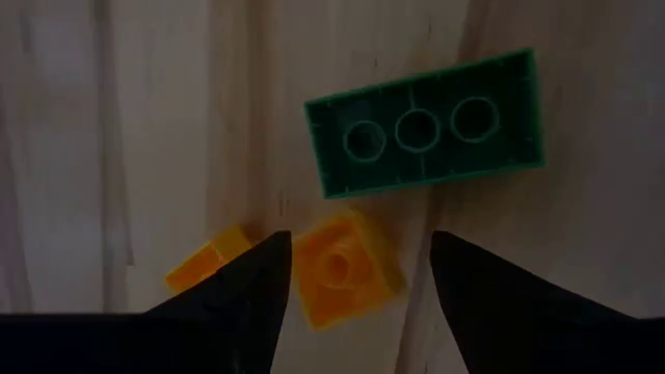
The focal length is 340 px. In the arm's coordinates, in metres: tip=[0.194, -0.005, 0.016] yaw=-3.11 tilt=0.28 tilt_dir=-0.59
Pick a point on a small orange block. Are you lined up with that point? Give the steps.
Small orange block: at (345, 260)
Going straight down, the gripper lands at: (369, 240)
Error right in the picture ≈ -0.008 m
Error up in the picture ≈ -0.008 m
Picture right, in the arm's axes = (cos(yaw), sin(yaw)) = (cos(-3.11), sin(-3.11)) = (-1.000, -0.032)
Picture up, in the arm's axes = (-sin(yaw), cos(yaw)) = (0.032, -1.000)
Move = error right · picture right + error up · picture up = -0.008 · (-1.000, -0.032) + (-0.008) · (0.032, -1.000) = (0.008, 0.008) m
Goal = tip + move = (0.194, -0.005) + (0.008, 0.008) = (0.202, 0.003) m
Length of the move = √(0.008² + 0.008²) = 0.011 m
Lined up (within 0.02 m)? 0.011 < 0.02, so yes
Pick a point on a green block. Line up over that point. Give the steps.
Green block: at (437, 126)
Going straight down, the gripper lands at: (369, 240)
Error right in the picture ≈ 0.021 m
Error up in the picture ≈ 0.038 m
Picture right, in the arm's axes = (cos(yaw), sin(yaw)) = (cos(-3.11), sin(-3.11)) = (-1.000, -0.032)
Picture up, in the arm's axes = (-sin(yaw), cos(yaw)) = (0.032, -1.000)
Move = error right · picture right + error up · picture up = 0.021 · (-1.000, -0.032) + 0.038 · (0.032, -1.000) = (-0.020, -0.039) m
Goal = tip + move = (0.194, -0.005) + (-0.020, -0.039) = (0.174, -0.044) m
Length of the move = √((-0.020)² + (-0.039)²) = 0.044 m
Lined up already (within 0.02 m)? 0.044 ≥ 0.02, so no
